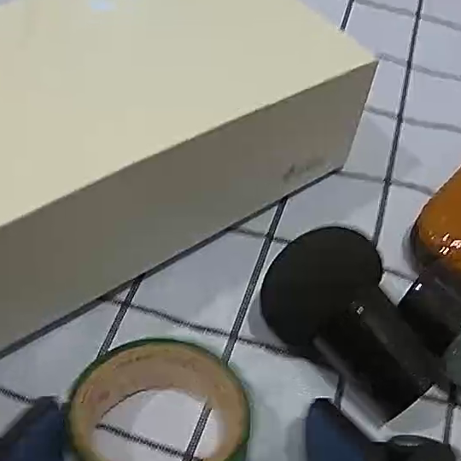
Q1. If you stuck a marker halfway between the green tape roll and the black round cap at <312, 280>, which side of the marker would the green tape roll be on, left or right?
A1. left

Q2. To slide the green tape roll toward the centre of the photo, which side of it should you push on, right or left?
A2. left

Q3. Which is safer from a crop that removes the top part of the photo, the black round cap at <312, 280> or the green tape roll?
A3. the green tape roll

